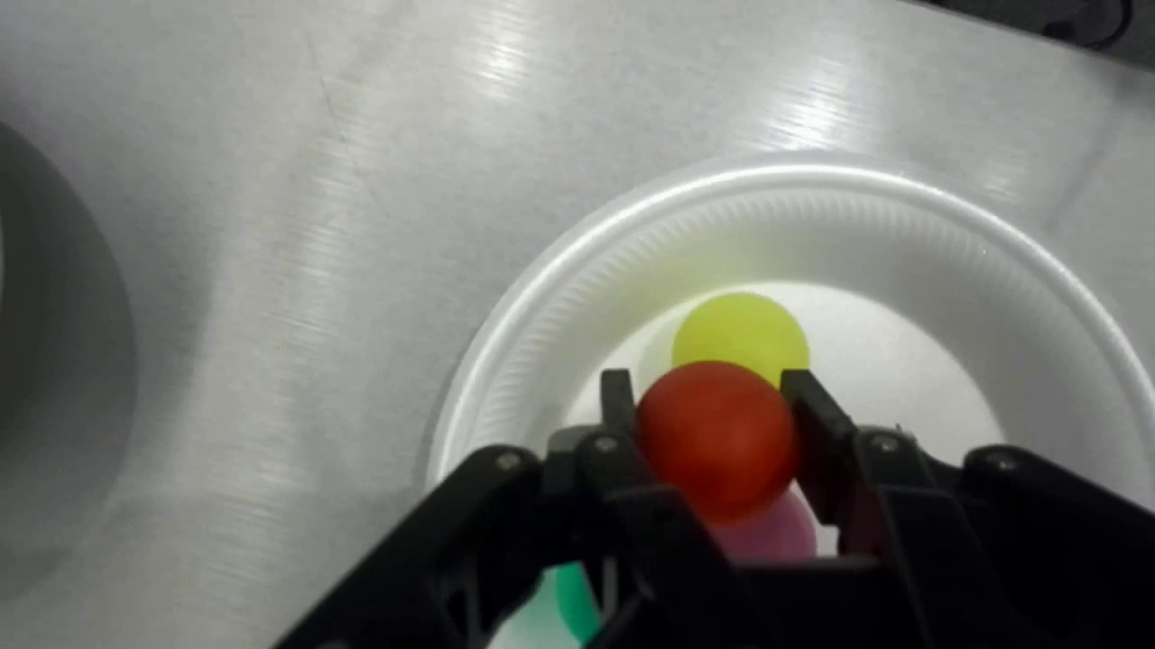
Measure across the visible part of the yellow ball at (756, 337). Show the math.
Actual size ≈ 4.1 cm
Endpoints: (681, 323), (807, 348)
Apparent size = √((807 - 681)² + (348 - 323)²) = 128 px
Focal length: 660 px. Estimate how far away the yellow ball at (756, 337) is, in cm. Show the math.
Depth = focal length · actual size / apparent size = 660 · 4.1 / 128 = 21.1 cm
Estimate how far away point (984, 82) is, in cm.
21.9
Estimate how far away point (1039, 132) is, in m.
0.219
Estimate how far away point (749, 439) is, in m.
0.144
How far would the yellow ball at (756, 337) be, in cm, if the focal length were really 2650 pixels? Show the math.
Depth = focal length · actual size / apparent size = 2650 · 4.1 / 128 = 84.9 cm
